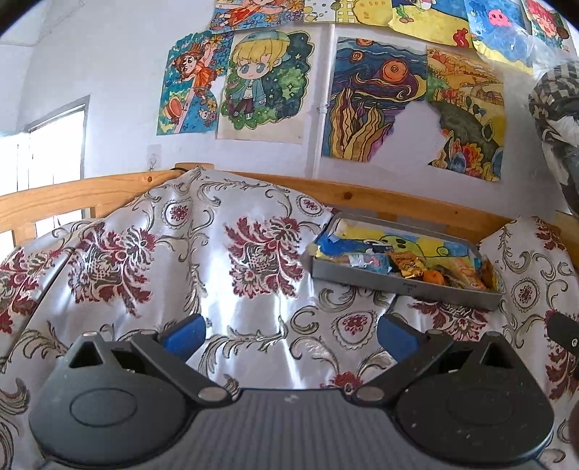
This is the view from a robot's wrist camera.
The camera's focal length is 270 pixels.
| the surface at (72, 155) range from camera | 0.89 meters. |
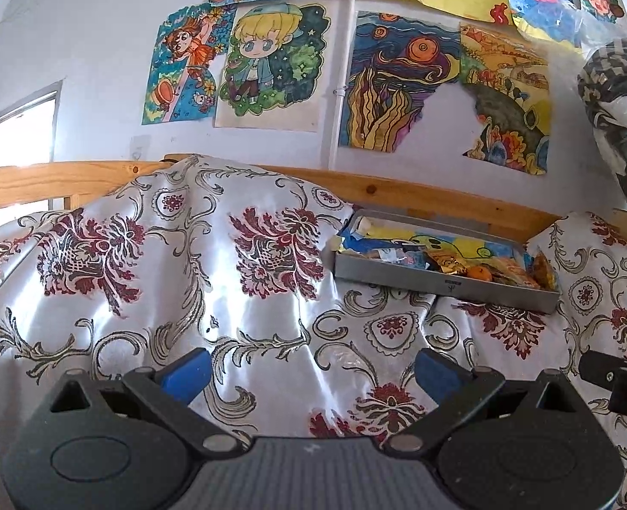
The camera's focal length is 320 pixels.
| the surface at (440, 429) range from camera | 0.06 meters. |
